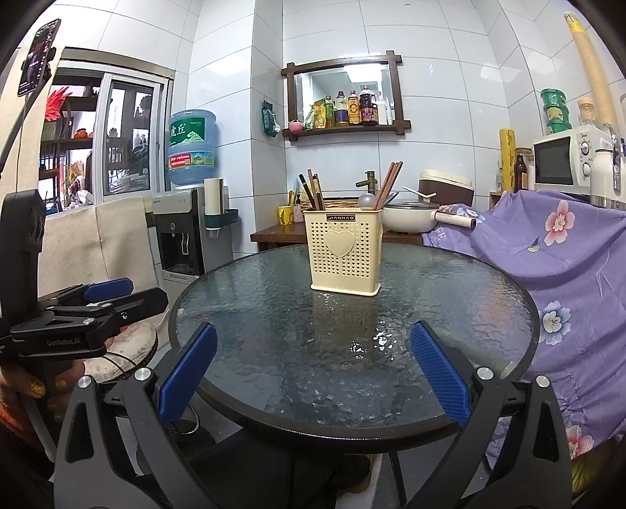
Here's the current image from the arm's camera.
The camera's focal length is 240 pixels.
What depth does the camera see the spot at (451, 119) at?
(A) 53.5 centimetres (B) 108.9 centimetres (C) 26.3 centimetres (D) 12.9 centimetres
B
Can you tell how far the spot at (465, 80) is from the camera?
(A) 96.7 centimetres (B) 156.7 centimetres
A
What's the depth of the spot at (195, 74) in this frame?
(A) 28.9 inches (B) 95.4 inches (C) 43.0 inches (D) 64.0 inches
C
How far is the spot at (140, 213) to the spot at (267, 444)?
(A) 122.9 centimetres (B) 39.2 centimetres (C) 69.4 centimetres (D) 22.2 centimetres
A
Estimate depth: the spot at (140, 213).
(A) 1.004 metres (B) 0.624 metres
A
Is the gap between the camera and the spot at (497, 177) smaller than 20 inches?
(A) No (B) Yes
A
